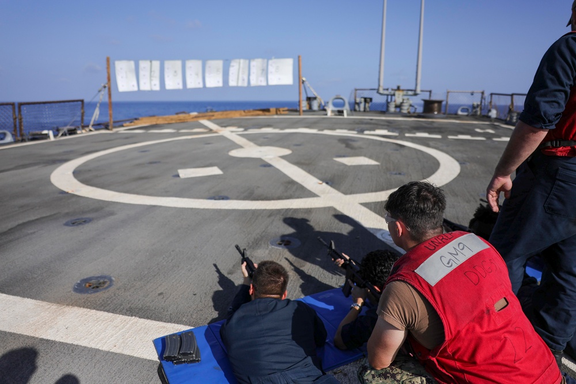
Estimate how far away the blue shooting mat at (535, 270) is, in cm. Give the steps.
Edges: (538, 255), (538, 281)
True size ≈ 28.3 cm
Size in pixels = 281 - 255 = 26 px
Focal length ≈ 370 px
Distance = focal length * true size / size in pixels = 370 * 28.3 / 26 = 402.7 cm
